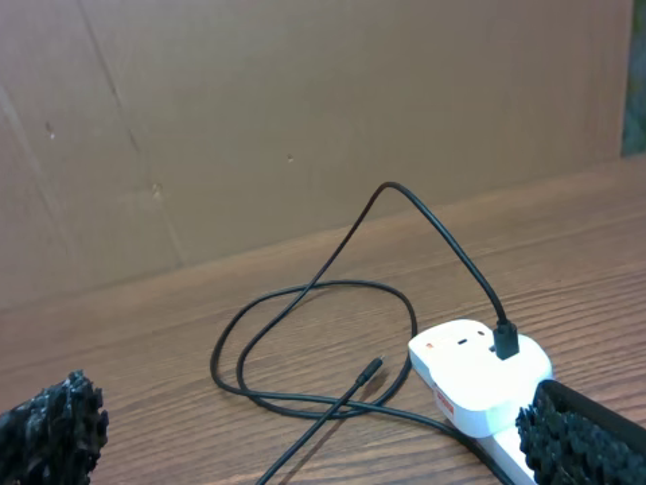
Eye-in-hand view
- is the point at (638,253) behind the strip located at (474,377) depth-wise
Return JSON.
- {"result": true}
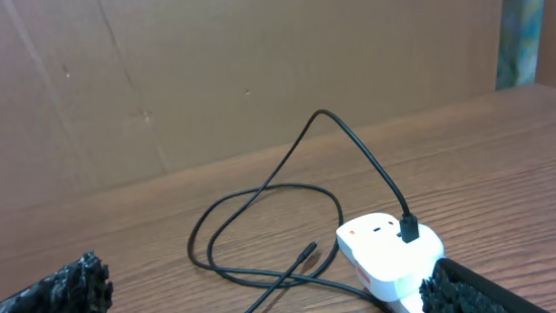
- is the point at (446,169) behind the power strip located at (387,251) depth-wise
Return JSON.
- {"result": true}
